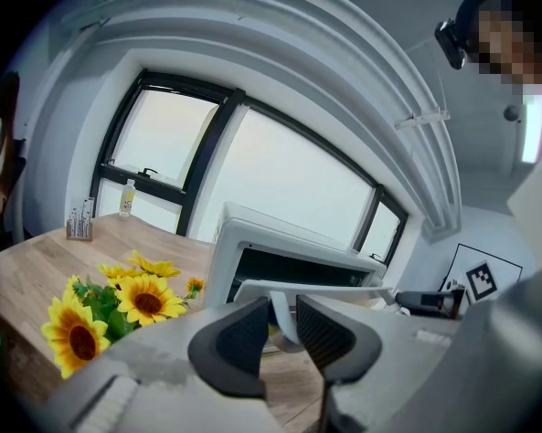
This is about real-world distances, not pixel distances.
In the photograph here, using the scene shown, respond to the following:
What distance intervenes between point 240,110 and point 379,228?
6.406ft

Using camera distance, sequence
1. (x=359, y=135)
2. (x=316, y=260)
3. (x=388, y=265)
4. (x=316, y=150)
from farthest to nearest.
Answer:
1. (x=388, y=265)
2. (x=316, y=150)
3. (x=359, y=135)
4. (x=316, y=260)

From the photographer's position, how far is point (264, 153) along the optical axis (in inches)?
40.55

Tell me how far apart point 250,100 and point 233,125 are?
0.245 m

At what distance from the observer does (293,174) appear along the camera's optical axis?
3.654ft

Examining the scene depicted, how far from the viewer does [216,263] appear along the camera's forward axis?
0.145 m

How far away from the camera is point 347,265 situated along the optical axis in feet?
0.738

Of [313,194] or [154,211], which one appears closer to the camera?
[154,211]

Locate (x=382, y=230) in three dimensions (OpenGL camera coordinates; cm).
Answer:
(144.6, -16.9, -147.7)

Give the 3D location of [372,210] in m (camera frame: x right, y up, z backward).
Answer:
(1.117, 0.078, -1.308)

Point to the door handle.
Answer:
[311,289]

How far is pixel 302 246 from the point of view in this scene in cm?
17.7

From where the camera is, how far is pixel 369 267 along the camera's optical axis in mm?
256

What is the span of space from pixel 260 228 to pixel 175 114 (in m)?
1.238

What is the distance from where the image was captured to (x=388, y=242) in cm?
156.8

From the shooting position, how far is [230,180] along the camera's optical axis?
1006 mm

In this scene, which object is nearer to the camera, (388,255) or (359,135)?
(359,135)

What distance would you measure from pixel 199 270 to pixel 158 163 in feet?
3.052
